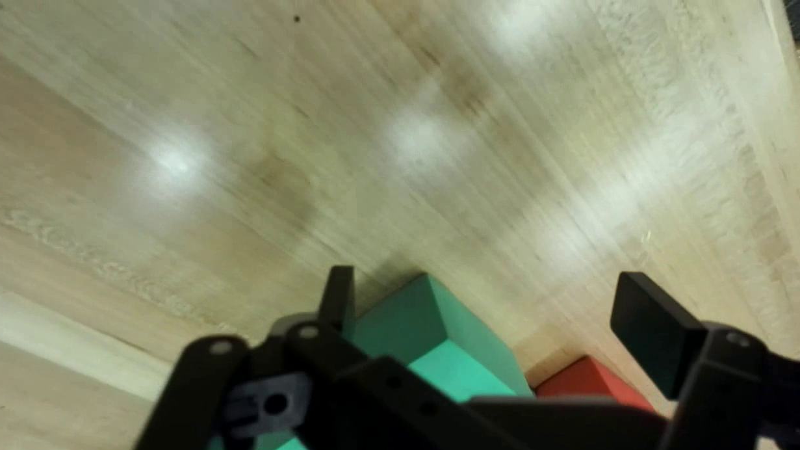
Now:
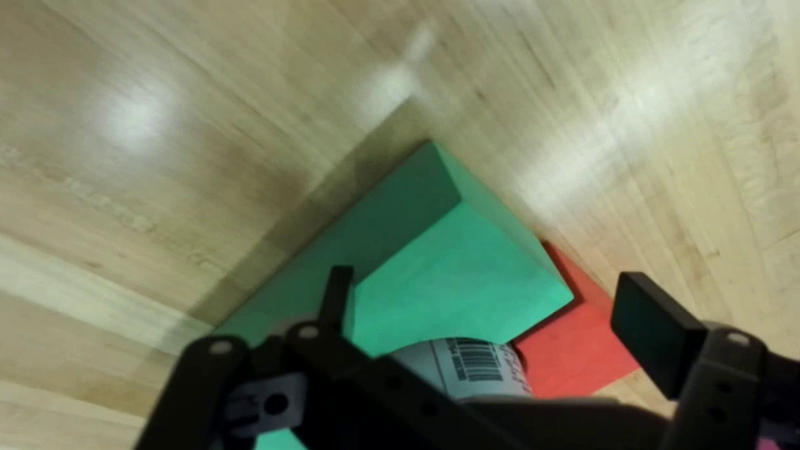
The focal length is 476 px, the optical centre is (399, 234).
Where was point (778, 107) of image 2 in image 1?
[784, 255]
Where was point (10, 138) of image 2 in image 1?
[189, 298]
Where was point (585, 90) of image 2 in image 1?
[623, 250]
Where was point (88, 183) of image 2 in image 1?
[236, 325]
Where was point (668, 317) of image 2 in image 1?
on the gripper
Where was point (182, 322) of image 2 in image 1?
hidden
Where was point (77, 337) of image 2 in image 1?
hidden
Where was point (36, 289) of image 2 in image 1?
hidden
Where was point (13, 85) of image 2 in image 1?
[201, 265]
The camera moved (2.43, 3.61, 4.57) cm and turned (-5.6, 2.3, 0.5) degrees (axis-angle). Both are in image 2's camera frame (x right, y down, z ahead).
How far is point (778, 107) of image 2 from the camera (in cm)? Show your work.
Same point in image 1: (784, 255)
Lens distortion: small
Without the rotation = (784, 255) rotated by (5.6, -2.3, -0.5) degrees = (754, 205)
Disparity in y = 205 - 107 = 98 px
Pixels from centre = 205 - 234 = -29 px
Depth = (focal length * move down - pixels from centre * move ahead) / disparity = (476 * 3.61 - (-29) * 4.57) / 98 = (1718.36 - (-132.53)) / 98 = 1850.89 / 98 = 18.9 cm
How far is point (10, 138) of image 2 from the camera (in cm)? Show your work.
Same point in image 1: (189, 298)
Lens distortion: small
Without the rotation = (189, 298) rotated by (5.6, -2.3, -0.5) degrees = (168, 254)
Disparity in x = 168 - 10 = 158 px
Pixels from centre = 168 - 399 = -231 px
Depth = (focal length * move right - pixels from centre * move ahead) / disparity = (476 * 2.43 - (-231) * 4.57) / 158 = (1156.68 - (-1055.67)) / 158 = 2212.35 / 158 = 14.0 cm
